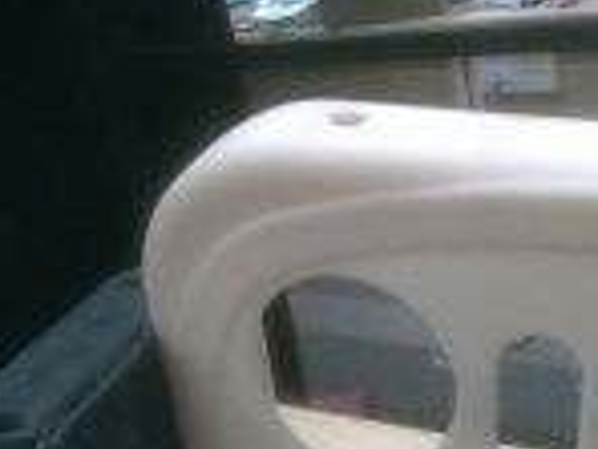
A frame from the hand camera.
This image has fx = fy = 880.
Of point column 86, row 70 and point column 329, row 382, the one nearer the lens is point column 86, row 70.
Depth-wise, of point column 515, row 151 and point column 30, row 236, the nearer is point column 515, row 151.
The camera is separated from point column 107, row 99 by 1.56 metres.
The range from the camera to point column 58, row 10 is 1.52 metres.
